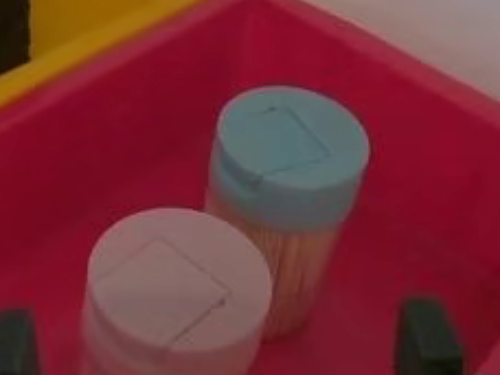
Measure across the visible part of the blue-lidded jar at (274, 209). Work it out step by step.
Physical size ≈ 4.3 cm
Edge pixels: (209, 188), (338, 231)
Size in the image = √((338 - 209)² + (231 - 188)²) = 136 px
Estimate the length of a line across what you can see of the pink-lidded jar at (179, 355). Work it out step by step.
Physical size ≈ 4.3 cm
Edge pixels: (83, 339), (245, 366)
Size in the image = √((245 - 83)² + (366 - 339)²) = 164 px
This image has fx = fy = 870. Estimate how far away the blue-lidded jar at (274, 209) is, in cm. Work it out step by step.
Distance = focal length × physical size / size in the image = 870 × 4.3 / 136 = 27.5 cm
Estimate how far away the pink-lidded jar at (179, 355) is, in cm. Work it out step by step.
Distance = focal length × physical size / size in the image = 870 × 4.3 / 164 = 22.8 cm
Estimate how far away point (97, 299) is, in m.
0.221
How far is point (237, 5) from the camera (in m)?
0.375
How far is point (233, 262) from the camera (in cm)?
23.4
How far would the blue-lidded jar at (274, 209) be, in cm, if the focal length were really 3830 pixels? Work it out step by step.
Distance = focal length × physical size / size in the image = 3830 × 4.3 / 136 = 121.1 cm
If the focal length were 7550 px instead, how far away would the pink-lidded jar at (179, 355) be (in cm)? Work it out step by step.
Distance = focal length × physical size / size in the image = 7550 × 4.3 / 164 = 198.0 cm
